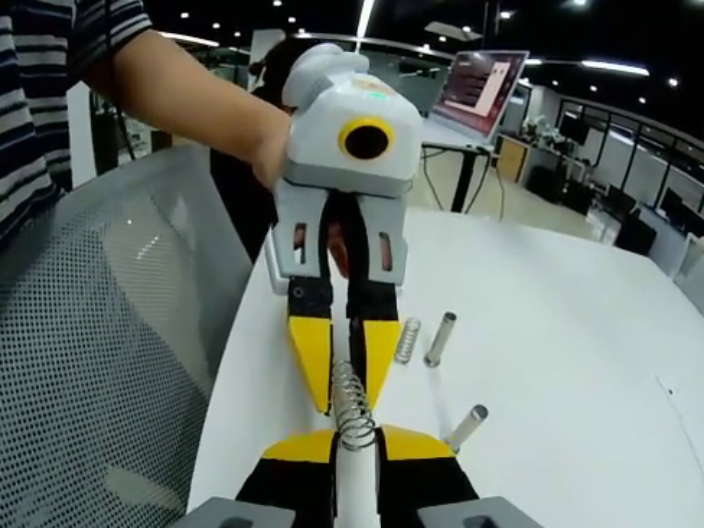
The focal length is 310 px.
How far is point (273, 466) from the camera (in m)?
0.078
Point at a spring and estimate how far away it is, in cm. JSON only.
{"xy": [355, 423], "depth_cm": 12.3}
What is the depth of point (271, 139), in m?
0.209
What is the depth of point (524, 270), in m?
0.454
